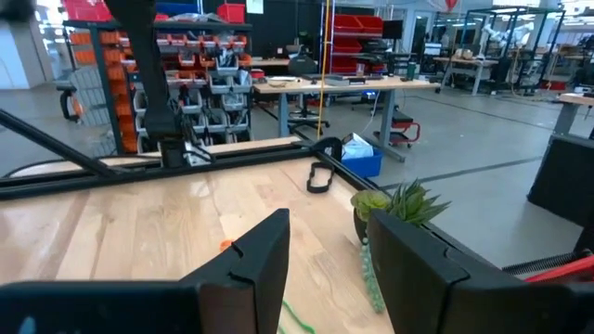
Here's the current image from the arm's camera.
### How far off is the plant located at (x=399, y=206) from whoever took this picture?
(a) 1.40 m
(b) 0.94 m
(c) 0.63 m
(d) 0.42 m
(d) 0.42 m

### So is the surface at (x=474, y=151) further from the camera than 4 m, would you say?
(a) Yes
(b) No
(b) No

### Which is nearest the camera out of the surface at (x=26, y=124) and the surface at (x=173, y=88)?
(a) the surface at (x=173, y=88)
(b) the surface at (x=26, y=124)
(b) the surface at (x=26, y=124)

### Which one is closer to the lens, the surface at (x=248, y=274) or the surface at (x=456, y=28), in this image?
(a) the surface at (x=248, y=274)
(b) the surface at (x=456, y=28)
(a) the surface at (x=248, y=274)

